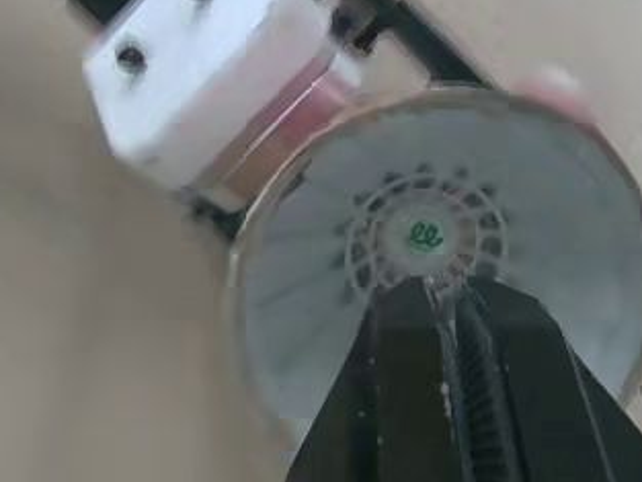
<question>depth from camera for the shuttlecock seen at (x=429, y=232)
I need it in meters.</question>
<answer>0.129 meters</answer>
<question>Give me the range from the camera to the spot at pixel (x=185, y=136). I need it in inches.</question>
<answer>5.6 inches</answer>
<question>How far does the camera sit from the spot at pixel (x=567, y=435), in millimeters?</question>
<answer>65 millimeters</answer>
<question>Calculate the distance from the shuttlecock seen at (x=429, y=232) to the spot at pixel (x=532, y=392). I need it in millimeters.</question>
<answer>61 millimeters</answer>
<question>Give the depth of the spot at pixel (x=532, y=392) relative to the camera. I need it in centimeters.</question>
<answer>6.9 centimeters</answer>
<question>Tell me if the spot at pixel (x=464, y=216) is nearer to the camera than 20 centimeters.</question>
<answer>yes</answer>
